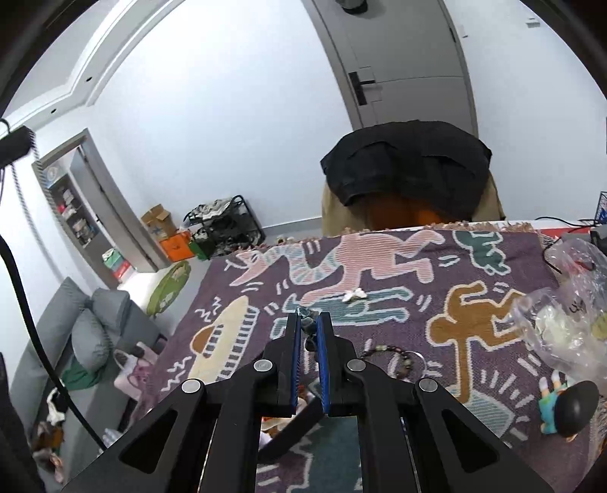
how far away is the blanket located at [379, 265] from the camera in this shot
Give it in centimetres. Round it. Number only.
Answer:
41
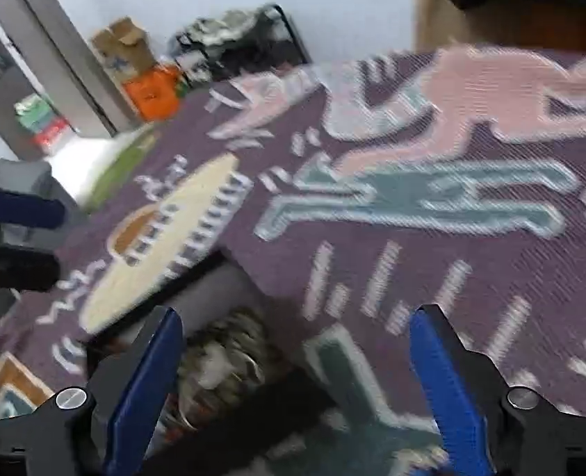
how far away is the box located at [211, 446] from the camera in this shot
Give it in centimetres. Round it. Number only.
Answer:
19
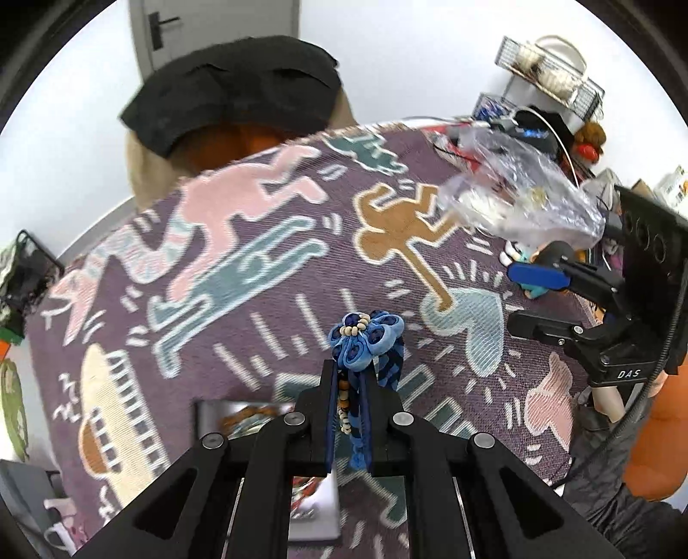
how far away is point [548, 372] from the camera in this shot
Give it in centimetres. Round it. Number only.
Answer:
25
